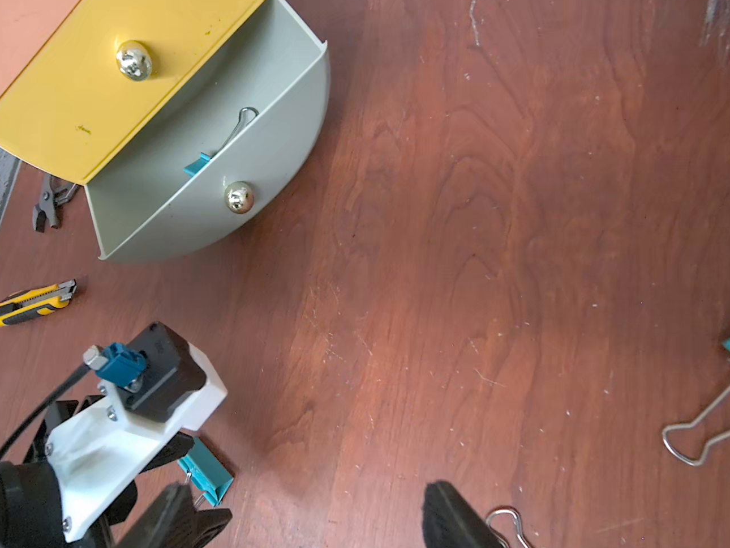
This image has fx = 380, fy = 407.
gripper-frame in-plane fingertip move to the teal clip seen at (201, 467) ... 3.6 inches to the left / 6.6 inches down
